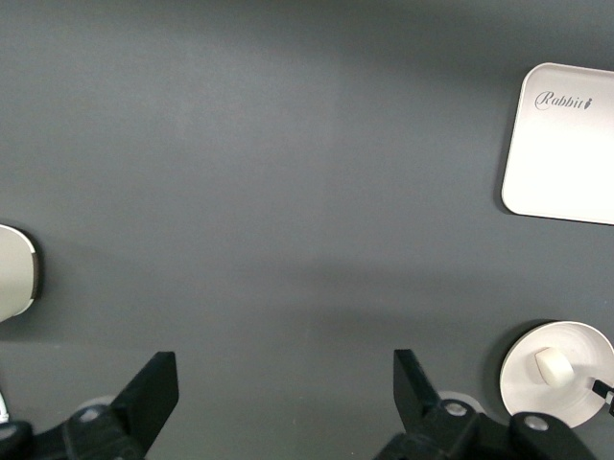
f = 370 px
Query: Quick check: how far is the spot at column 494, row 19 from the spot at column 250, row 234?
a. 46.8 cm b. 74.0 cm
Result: a. 46.8 cm
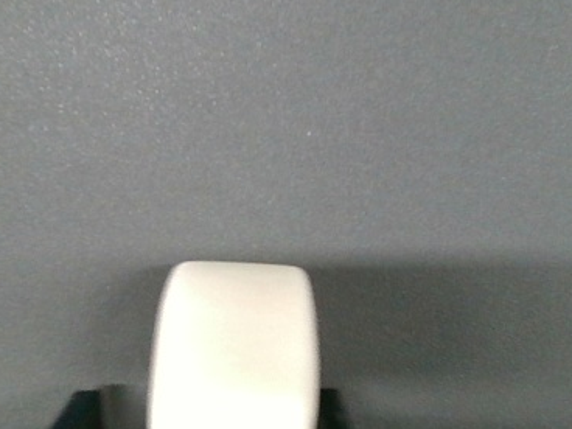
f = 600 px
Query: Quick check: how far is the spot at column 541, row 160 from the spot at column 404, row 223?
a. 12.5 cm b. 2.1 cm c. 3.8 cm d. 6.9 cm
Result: c. 3.8 cm
